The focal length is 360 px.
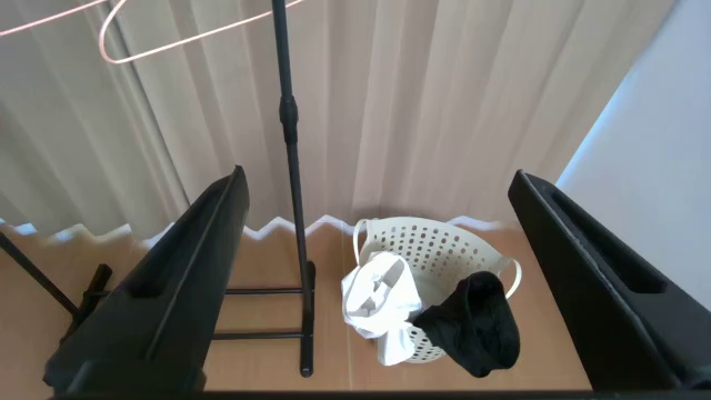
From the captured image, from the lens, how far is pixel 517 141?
1.25 m

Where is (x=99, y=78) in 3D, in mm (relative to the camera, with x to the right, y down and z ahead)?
(-711, -341, 994)

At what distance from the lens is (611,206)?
116.0 centimetres

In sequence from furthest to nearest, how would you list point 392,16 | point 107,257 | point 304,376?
point 107,257
point 304,376
point 392,16

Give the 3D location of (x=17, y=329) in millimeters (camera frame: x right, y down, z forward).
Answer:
(-1101, 422, 1164)

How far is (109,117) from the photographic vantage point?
1074mm

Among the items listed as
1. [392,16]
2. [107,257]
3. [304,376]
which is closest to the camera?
[392,16]

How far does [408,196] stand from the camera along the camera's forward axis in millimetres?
1404

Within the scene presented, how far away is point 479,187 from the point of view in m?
1.42

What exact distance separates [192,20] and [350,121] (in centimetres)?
51.0

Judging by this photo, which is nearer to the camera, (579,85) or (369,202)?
(579,85)

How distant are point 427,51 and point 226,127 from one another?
25.00 inches

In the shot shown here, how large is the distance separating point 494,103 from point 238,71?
782 millimetres

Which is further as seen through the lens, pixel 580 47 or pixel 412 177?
pixel 412 177

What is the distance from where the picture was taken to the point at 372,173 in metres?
1.33

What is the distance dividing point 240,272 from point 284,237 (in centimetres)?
23.1

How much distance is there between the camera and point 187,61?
3.261 feet

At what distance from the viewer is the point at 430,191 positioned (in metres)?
1.41

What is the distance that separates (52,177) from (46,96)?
31.6 cm

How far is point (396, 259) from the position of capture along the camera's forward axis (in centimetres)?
99.6

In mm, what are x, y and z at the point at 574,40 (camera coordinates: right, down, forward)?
(611, -443, 989)

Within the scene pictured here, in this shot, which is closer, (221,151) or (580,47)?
(580,47)

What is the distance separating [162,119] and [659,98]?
4.640 feet
